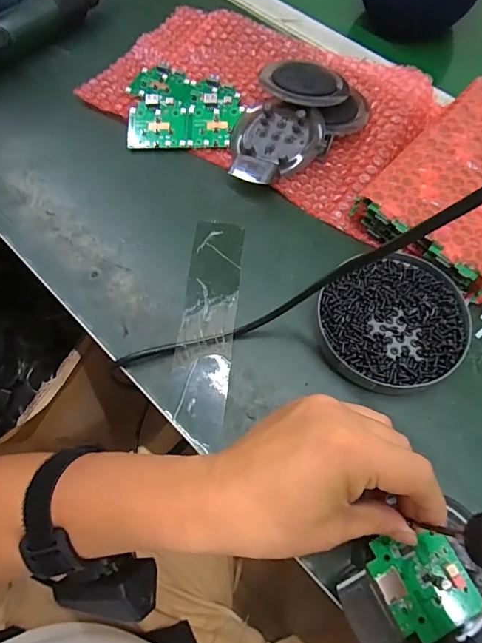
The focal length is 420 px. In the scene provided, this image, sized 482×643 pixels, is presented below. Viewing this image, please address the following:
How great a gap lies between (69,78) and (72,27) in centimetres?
7.0

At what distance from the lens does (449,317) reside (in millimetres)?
324

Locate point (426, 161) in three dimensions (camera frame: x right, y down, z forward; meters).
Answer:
(0.160, -0.138, 0.363)

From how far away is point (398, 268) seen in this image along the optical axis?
0.34m

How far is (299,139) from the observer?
39.7 centimetres

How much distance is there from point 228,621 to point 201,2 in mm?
715

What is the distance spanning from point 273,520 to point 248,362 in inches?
5.62

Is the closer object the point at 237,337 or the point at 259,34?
the point at 237,337

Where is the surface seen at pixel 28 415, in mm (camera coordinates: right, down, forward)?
(-212, 94, 420)

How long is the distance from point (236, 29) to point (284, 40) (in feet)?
0.19

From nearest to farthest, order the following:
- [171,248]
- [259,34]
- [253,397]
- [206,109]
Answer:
[253,397]
[171,248]
[206,109]
[259,34]

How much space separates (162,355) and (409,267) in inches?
8.38

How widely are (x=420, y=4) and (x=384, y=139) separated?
0.23m

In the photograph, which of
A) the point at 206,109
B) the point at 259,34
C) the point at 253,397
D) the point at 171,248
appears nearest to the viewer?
the point at 253,397

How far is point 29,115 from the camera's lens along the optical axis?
45.0 centimetres

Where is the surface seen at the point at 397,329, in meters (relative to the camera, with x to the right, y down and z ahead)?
(0.121, 0.006, 0.327)

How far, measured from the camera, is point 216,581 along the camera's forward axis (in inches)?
17.02

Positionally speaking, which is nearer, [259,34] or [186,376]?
[186,376]

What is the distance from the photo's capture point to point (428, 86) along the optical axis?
430 millimetres

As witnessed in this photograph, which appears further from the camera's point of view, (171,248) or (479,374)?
(171,248)

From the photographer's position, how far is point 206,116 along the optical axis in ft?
1.39

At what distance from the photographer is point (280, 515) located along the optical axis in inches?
7.96

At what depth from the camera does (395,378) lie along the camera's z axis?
0.30 m
